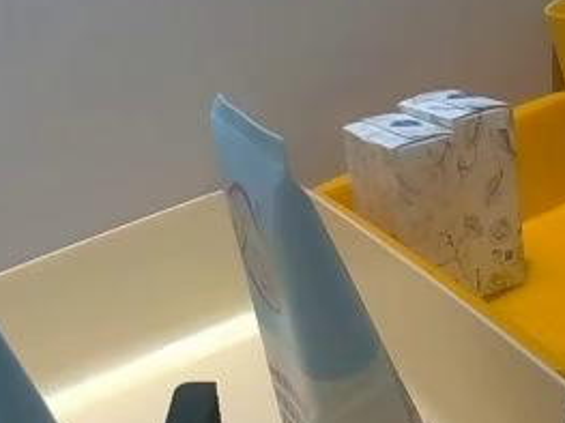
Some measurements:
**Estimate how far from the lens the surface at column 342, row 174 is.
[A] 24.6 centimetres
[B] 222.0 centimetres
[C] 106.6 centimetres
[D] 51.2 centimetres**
[D] 51.2 centimetres

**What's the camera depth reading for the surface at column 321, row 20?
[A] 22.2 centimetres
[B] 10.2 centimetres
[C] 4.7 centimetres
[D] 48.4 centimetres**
[D] 48.4 centimetres

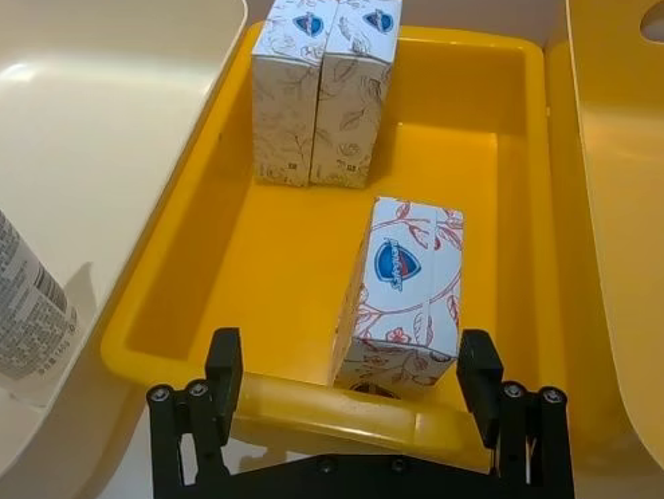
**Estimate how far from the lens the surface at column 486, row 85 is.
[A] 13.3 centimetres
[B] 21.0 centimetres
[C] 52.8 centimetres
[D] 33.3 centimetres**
[D] 33.3 centimetres

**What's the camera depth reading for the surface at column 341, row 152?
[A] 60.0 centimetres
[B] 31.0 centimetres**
[B] 31.0 centimetres

